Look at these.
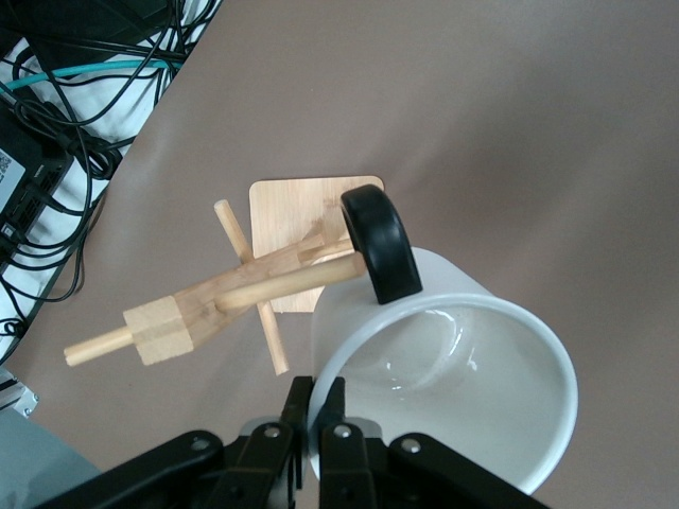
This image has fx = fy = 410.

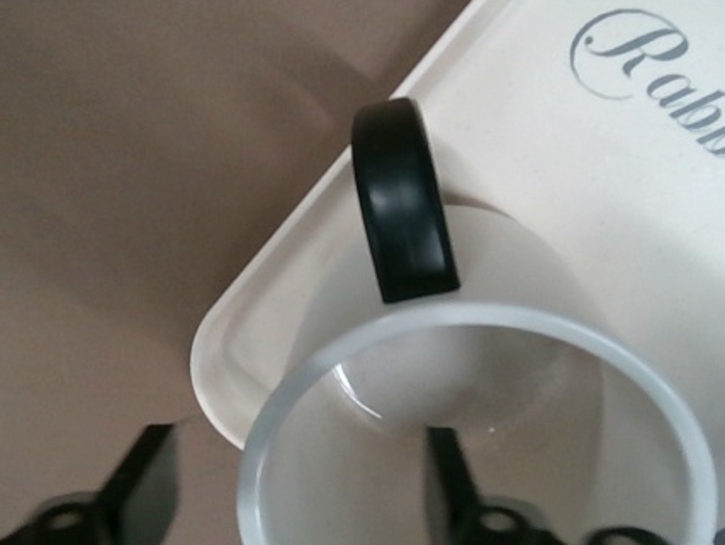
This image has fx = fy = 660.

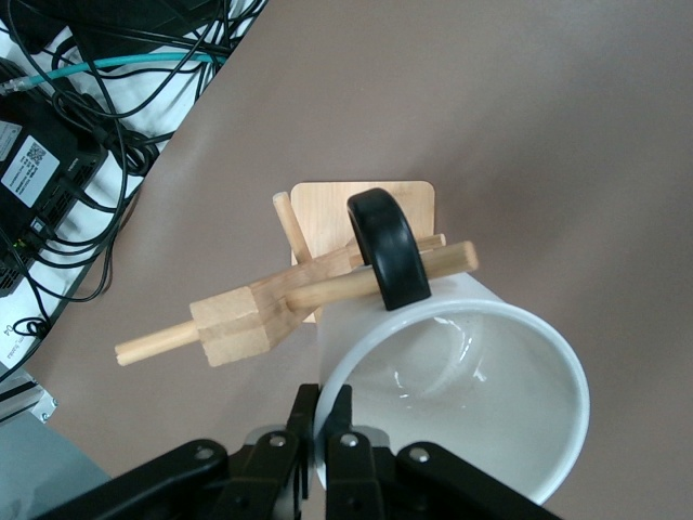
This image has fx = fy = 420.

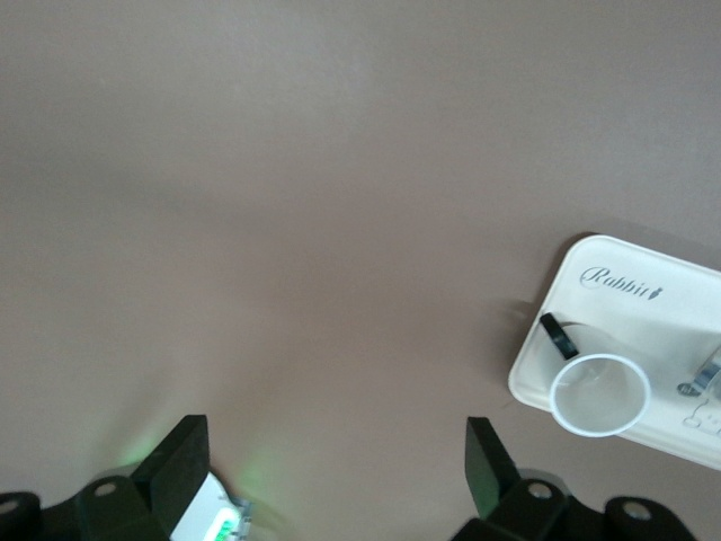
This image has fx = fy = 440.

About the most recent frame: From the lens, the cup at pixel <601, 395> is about 0.501 m away.
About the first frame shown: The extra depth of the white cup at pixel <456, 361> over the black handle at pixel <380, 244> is 0.081 m.
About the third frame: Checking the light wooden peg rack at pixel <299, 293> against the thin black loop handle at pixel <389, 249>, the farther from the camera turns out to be the light wooden peg rack.
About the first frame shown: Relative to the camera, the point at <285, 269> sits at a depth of 0.319 m.
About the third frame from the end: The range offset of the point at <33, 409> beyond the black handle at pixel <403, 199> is 0.111 m.
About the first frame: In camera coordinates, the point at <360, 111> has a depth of 0.475 m.
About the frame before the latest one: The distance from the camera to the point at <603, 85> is 0.425 m.
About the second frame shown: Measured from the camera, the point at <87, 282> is 0.219 m away.
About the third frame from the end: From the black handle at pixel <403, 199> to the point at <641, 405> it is 0.074 m.
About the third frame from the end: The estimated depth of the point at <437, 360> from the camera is 0.220 m.
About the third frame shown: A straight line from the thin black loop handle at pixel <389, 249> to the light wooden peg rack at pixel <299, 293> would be 0.053 m long.
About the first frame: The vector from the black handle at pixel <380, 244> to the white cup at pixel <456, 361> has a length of 0.111 m.
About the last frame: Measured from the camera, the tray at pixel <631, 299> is 0.490 m away.
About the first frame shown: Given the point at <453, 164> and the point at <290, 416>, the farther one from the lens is the point at <453, 164>.
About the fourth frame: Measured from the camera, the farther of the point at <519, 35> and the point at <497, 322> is the point at <497, 322>.
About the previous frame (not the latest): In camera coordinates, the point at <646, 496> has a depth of 0.461 m.
